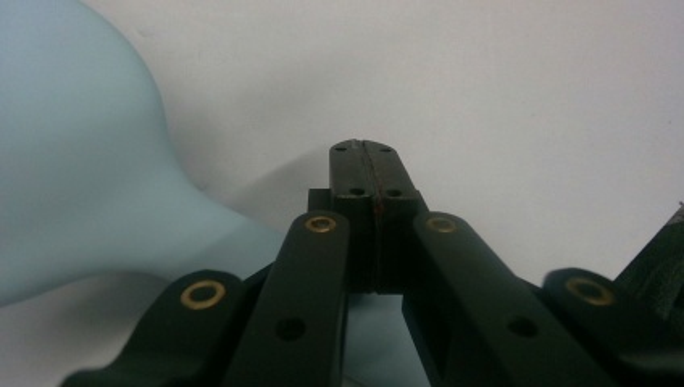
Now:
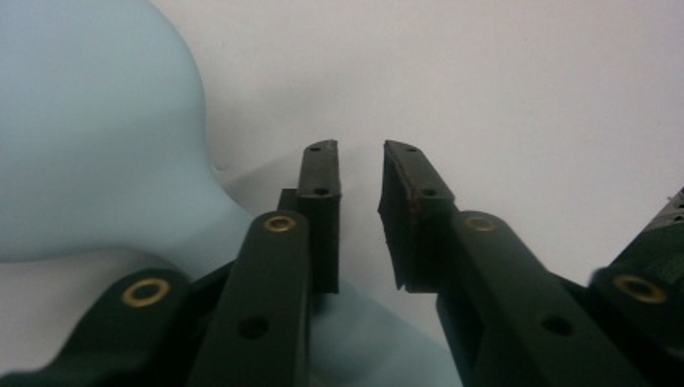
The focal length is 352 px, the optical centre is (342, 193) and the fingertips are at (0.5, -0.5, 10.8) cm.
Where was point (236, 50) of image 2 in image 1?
[213, 59]
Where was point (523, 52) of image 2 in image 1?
[524, 51]
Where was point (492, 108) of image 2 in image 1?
[492, 112]
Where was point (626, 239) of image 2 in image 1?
[634, 250]
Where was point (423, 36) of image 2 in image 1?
[416, 35]
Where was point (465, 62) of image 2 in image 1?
[462, 62]
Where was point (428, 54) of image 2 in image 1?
[421, 55]
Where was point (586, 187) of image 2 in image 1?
[593, 195]
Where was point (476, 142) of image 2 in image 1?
[476, 149]
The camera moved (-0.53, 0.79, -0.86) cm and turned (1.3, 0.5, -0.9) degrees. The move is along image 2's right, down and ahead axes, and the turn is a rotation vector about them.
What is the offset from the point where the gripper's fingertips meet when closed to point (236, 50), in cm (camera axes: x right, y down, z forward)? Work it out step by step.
Same point in image 1: (213, 59)
Lens distortion: small
Without the rotation = (213, 59) rotated by (-1.3, -0.5, 0.9) degrees = (213, 66)
Disparity in x = 213 - 236 = -23 px
Pixels from centre = 213 - 342 = -129 px
Depth = (focal length * move right - pixels from centre * move ahead) / disparity = (352 * (-0.53) - (-129) * (-0.86)) / (-23) = (-186.56 - 110.94) / (-23) = -297.5 / (-23) = 12.9 cm
Right of the camera = (x - centre x) * depth / focal length = (236 - 342) * 12.9 / 352 = -3.9 cm
Down from the camera = (y - centre y) * depth / focal length = (50 - 193) * 12.9 / 352 = -5.2 cm
From the fingertips = (right, down, depth) - fingertips = (-3.9, -5.2, 12.9) - (0.5, -0.5, 10.8) = (-4.4, -4.7, 2.1) cm
Is that point where the fingertips would close? no
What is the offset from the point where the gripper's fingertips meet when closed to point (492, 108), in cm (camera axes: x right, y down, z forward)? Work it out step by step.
Same point in image 1: (492, 112)
Lens distortion: small
Without the rotation = (492, 112) rotated by (-1.3, -0.5, 0.9) degrees = (489, 123)
Disparity in y = 123 - 108 = 15 px
Pixels from centre = 123 - 193 = -70 px
Depth = (focal length * move down - pixels from centre * move ahead) / disparity = (352 * 0.79 - (-70) * (-0.86)) / 15 = (278.08 - 60.2) / 15 = 217.88 / 15 = 14.5 cm
Right of the camera = (x - centre x) * depth / focal length = (492 - 342) * 14.5 / 352 = 6.2 cm
Down from the camera = (y - centre y) * depth / focal length = (108 - 193) * 14.5 / 352 = -3.5 cm
From the fingertips = (right, down, depth) - fingertips = (6.2, -3.5, 14.5) - (0.5, -0.5, 10.8) = (5.7, -3.0, 3.7) cm
Is that point where the fingertips would close? no
